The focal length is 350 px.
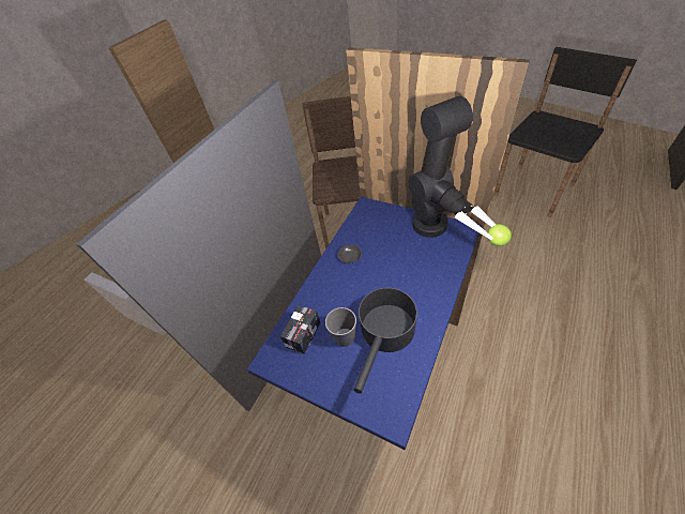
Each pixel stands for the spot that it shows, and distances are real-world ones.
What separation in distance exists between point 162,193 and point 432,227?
896 mm

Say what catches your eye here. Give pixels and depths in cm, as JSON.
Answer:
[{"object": "pot", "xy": [385, 321], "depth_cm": 111.4}, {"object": "cup", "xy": [340, 326], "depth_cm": 110.4}, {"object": "bowl", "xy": [349, 254], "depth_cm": 131.0}, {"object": "box", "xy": [301, 329], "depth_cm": 105.2}]

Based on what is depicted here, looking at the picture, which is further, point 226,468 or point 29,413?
point 29,413

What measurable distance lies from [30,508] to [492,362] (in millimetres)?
2272

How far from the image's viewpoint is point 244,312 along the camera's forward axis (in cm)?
150.0

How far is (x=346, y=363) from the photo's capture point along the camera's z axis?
104.5cm

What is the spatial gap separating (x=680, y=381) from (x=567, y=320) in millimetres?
500

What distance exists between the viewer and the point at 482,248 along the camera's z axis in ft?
7.454

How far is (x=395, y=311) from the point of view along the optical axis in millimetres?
1135

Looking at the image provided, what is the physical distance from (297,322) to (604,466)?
1.450 meters

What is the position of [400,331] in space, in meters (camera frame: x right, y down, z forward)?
(0.179, 0.228, 1.087)

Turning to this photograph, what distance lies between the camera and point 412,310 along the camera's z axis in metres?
1.073

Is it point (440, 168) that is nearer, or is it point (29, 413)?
point (440, 168)

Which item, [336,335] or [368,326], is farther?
[368,326]

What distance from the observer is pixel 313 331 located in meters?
1.098

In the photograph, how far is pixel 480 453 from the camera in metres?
1.551

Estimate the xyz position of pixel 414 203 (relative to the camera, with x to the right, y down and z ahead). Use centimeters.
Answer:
(26.1, -19.1, 128.2)

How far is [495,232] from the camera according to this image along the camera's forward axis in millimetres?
985
